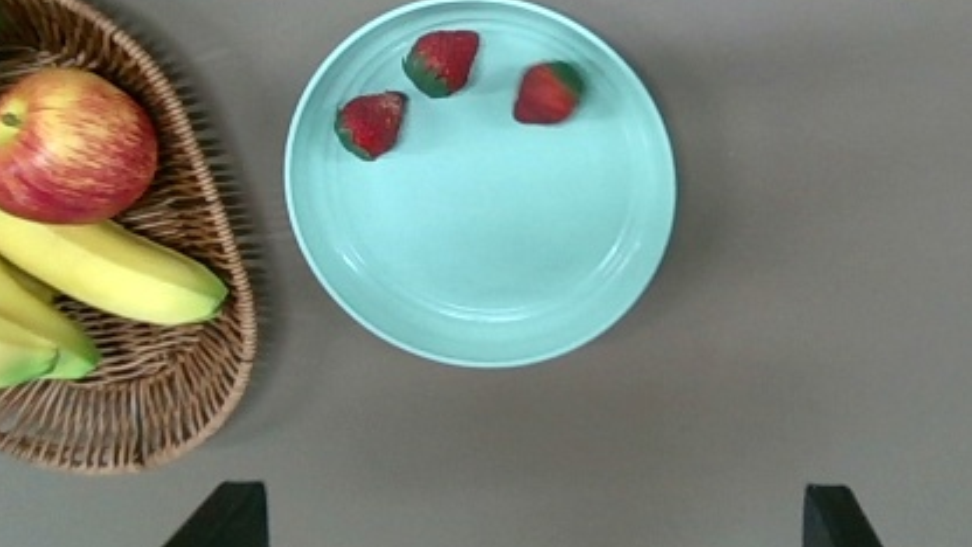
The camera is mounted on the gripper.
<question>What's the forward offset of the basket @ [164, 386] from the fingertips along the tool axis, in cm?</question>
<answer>33.8 cm or so.</answer>
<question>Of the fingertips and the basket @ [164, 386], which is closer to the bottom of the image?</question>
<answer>The fingertips are nearer the bottom of the image than the basket @ [164, 386].</answer>
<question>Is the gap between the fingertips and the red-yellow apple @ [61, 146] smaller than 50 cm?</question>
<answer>yes</answer>
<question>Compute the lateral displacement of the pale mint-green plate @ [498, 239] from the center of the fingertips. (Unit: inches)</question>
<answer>Best guess: 1.7 in left.</answer>
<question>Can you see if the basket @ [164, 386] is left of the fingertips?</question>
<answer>yes</answer>
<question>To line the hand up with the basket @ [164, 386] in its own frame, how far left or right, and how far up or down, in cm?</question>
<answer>To line the gripper up with the basket @ [164, 386] in its own frame, it should move 23.4 cm left and 9.5 cm down.</answer>
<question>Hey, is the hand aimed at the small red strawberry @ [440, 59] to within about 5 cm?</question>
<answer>no</answer>
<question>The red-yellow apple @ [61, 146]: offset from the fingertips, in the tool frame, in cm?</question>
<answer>You'd move 23.0 cm left, 4.8 cm up and 24.4 cm forward.</answer>
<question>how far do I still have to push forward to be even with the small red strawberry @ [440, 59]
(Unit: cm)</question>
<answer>Around 27.8 cm forward.</answer>
